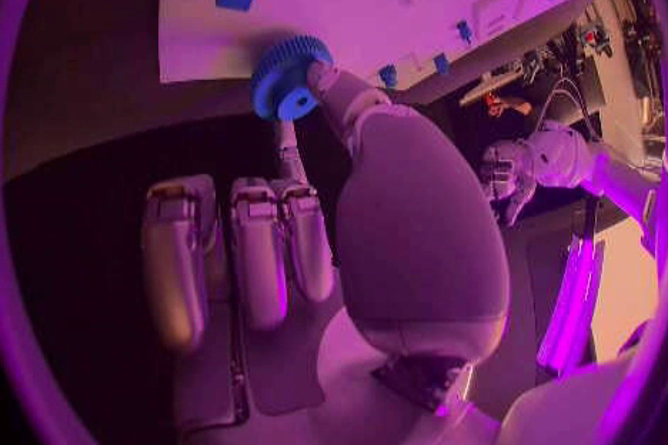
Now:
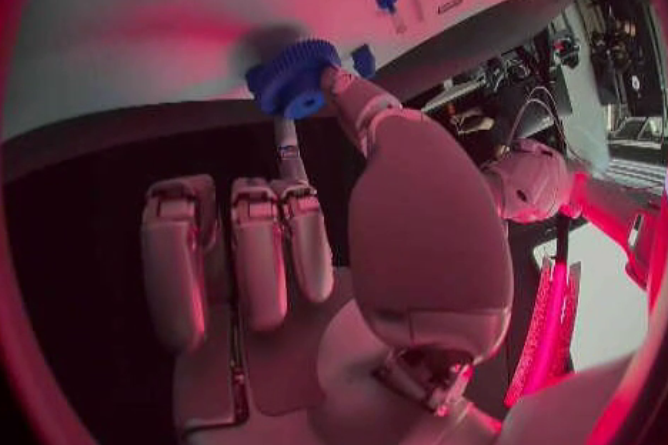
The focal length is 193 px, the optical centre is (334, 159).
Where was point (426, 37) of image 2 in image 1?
[476, 47]
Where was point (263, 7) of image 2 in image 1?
[410, 38]
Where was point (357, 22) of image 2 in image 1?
[443, 44]
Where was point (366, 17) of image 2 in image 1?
[448, 41]
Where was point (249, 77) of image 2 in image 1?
[383, 73]
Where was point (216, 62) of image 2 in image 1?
[373, 62]
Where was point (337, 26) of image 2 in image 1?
[433, 46]
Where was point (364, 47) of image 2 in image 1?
[442, 56]
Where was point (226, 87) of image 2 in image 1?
[364, 77]
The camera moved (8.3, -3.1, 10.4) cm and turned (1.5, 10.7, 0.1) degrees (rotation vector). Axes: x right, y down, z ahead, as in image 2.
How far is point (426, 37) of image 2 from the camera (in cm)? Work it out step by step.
Match in image 1: (476, 47)
Lens distortion: too large to triangulate
Depth ≈ 20.0 cm
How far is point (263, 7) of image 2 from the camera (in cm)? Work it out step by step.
Match in image 1: (410, 38)
Lens distortion: too large to triangulate
Depth ≈ 8.7 cm
